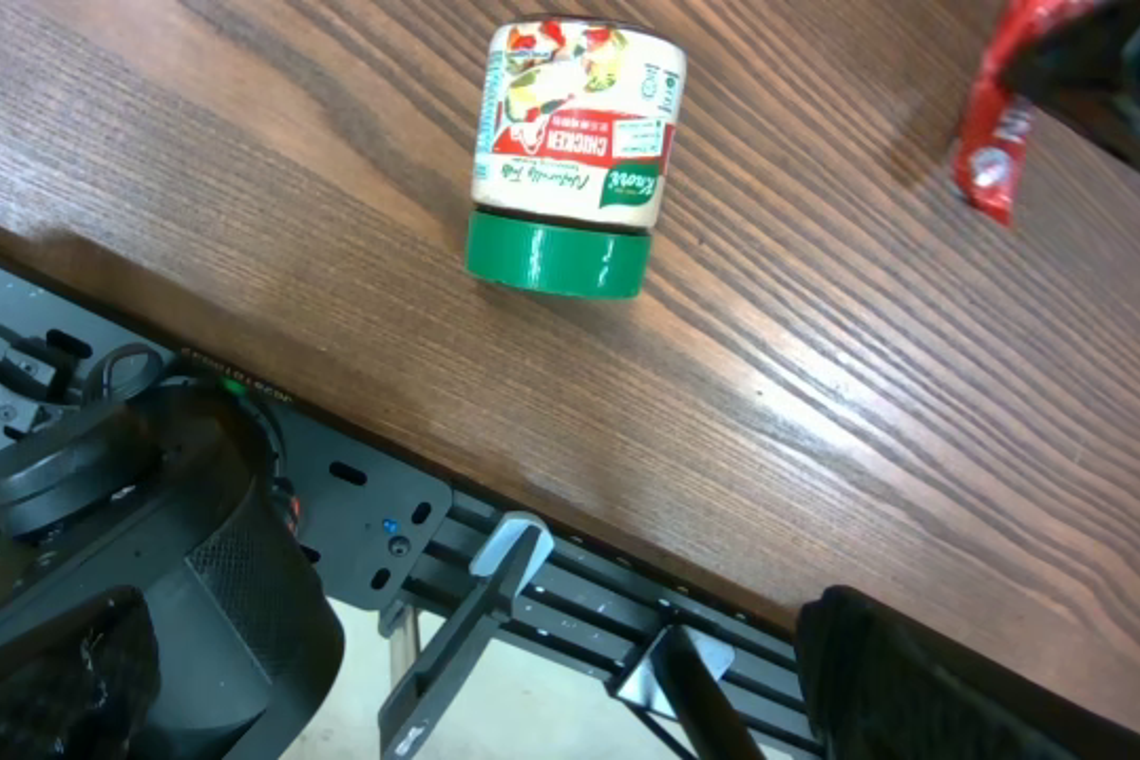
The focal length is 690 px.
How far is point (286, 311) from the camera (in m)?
0.279
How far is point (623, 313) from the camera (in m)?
0.301
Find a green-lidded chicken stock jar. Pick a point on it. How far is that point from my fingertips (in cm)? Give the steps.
Where the fingertips would meet: pixel (482, 623), depth: about 9.5 cm
Green-lidded chicken stock jar: pixel (585, 74), depth: about 20.7 cm
Ahead = object depth - fingertip depth = 20.7 - 9.5 = 11.2 cm
Right of the fingertips: about 3.0 cm
Down from the fingertips: about -12.6 cm
Distance = sqrt(ahead^2 + right^2 + down^2) = sqrt(11.2^2 + 3.0^2 + (-12.6)^2) = 17.1 cm
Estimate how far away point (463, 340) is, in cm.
29.4
